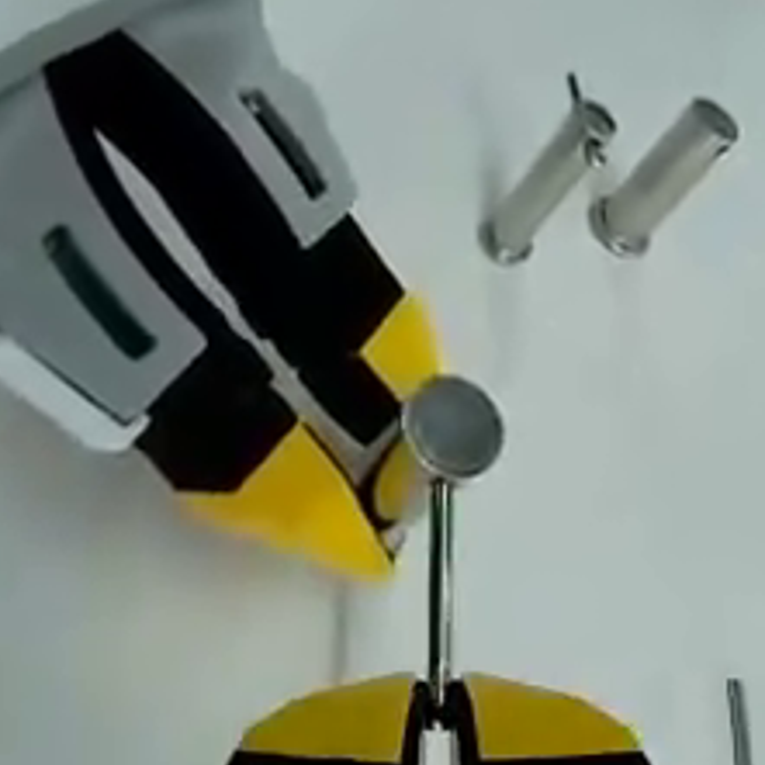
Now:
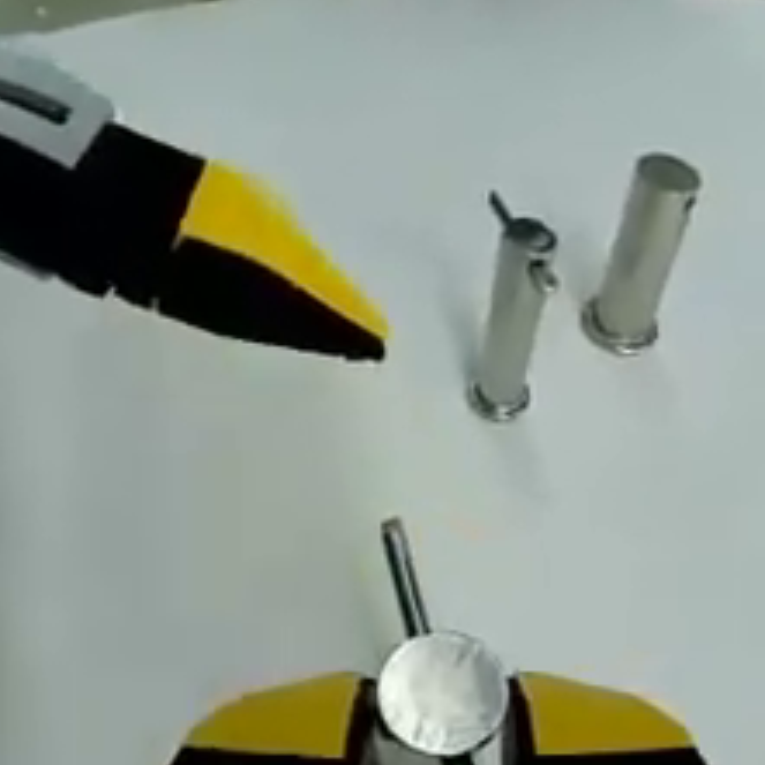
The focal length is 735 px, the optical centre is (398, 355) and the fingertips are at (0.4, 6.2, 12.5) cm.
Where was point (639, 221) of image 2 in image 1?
[674, 147]
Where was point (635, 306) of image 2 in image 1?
[639, 217]
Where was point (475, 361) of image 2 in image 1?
[496, 203]
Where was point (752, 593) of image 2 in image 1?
[658, 487]
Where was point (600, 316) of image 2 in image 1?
[607, 213]
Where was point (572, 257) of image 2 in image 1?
[600, 156]
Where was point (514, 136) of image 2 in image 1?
[581, 34]
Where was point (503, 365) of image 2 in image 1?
[522, 215]
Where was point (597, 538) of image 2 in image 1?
[549, 388]
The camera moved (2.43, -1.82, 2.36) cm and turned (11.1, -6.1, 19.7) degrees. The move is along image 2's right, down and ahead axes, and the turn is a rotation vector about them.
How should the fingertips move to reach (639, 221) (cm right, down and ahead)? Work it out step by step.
In image 1: (674, 147)
Lens distortion: too large to triangulate
Estimated depth ≈ 20.0 cm
Right of the camera ≈ 6.9 cm
Down from the camera ≈ -3.8 cm
From the fingertips = (right, down, depth) − fingertips = (6.9, -3.8, 20.0) − (0.4, 6.2, 12.5) = (6.5, -10.0, 7.5) cm
Between the fingers? no
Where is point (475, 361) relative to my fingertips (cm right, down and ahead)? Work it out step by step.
In image 1: (496, 203)
Lens distortion: small
With the camera's turn undone = (496, 203) rotated by (-11.1, 6.1, -19.7) degrees = (539, 307)
Disparity in x = 539 − 475 = 64 px
Pixels from centre = 539 − 398 = 141 px
Depth = (focal length × move right − pixels from centre × move ahead) / disparity = (735 × 2.43 − 141 × 2.36) / 64 = (1786.05 − 332.76) / 64 = 1453.29 / 64 = 22.7 cm
Right of the camera = (x − centre x) × depth / focal length = (475 − 398) × 22.7 / 735 = 2.4 cm
Down from the camera = (y − centre y) × depth / focal length = (361 − 355) × 22.7 / 735 = 0.2 cm
From the fingertips = (right, down, depth) − fingertips = (2.4, 0.2, 22.7) − (0.4, 6.2, 12.5) = (2.0, -6.0, 10.2) cm
Between the fingers? no
